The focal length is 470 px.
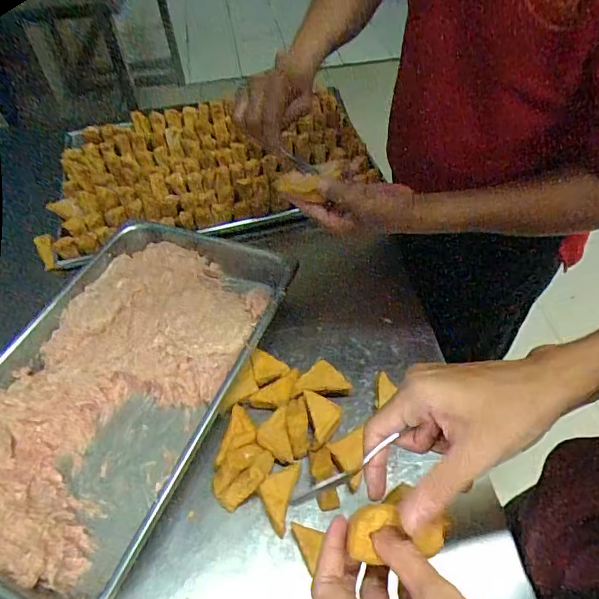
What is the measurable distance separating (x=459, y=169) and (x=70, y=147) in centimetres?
82.2

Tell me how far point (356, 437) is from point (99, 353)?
39.0cm

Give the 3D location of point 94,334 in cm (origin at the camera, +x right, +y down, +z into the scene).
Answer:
(-30.9, 5.2, 71.6)

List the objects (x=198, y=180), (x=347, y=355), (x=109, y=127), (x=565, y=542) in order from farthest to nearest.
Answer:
(x=109, y=127), (x=198, y=180), (x=347, y=355), (x=565, y=542)

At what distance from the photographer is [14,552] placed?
0.513 m

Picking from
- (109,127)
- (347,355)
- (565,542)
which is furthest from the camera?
(109,127)

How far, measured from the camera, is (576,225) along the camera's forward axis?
56.3 cm

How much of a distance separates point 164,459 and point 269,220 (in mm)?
481

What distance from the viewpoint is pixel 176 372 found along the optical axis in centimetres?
66.3

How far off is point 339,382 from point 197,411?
0.659ft

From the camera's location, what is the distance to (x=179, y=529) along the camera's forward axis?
575 mm

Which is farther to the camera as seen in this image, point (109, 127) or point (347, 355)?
point (109, 127)

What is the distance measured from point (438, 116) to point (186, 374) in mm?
523

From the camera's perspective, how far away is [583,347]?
1.089 ft

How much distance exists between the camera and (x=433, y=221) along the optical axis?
0.595m

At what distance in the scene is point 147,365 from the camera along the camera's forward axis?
2.227 feet

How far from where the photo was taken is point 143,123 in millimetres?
1101

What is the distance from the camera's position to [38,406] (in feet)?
2.127

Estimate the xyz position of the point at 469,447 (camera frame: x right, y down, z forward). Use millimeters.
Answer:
(110, 96, 308)

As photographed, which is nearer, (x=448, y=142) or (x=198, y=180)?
(x=448, y=142)

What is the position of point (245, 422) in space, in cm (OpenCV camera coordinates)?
(-7.2, 16.5, 63.5)

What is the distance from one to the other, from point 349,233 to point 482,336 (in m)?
0.417

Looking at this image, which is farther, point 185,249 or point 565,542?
point 185,249
